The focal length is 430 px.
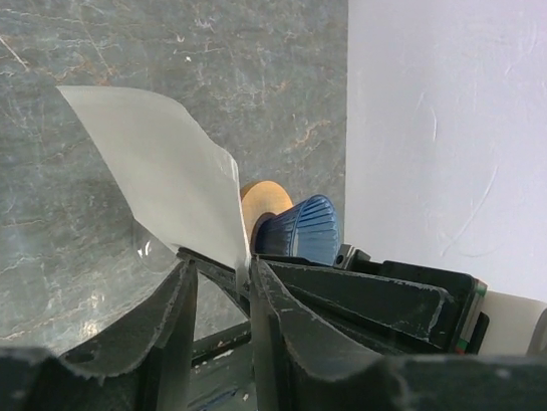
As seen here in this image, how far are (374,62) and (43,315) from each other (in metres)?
0.845

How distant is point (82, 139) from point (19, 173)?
0.235ft

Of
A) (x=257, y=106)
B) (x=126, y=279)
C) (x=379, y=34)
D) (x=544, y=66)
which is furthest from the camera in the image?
(x=379, y=34)

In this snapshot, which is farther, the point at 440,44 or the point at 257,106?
the point at 440,44

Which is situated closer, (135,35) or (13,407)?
(13,407)

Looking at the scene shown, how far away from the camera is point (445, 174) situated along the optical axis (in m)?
0.905

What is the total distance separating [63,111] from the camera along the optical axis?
0.381m

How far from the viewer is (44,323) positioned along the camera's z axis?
367 mm

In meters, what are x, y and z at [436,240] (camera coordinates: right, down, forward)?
(0.325, 0.072, 0.913)

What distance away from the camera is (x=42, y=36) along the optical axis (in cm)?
36.2

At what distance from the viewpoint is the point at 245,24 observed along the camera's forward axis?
24.65 inches

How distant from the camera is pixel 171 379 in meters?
0.077

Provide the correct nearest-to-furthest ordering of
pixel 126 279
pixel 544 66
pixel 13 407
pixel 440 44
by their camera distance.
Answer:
1. pixel 13 407
2. pixel 126 279
3. pixel 544 66
4. pixel 440 44

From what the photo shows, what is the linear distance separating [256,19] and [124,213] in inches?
14.78

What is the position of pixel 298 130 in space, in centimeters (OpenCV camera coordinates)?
(4.1, -13.1, 77.1)

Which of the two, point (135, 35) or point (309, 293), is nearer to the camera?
point (309, 293)

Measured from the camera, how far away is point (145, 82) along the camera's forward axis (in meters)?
0.464

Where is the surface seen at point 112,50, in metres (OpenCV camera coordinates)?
(-0.163, -0.157, 0.426)

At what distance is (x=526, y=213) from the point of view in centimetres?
83.7

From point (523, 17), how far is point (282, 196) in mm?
685

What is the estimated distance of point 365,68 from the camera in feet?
3.227

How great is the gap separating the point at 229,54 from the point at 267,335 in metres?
0.559

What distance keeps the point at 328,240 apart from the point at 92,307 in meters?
0.238
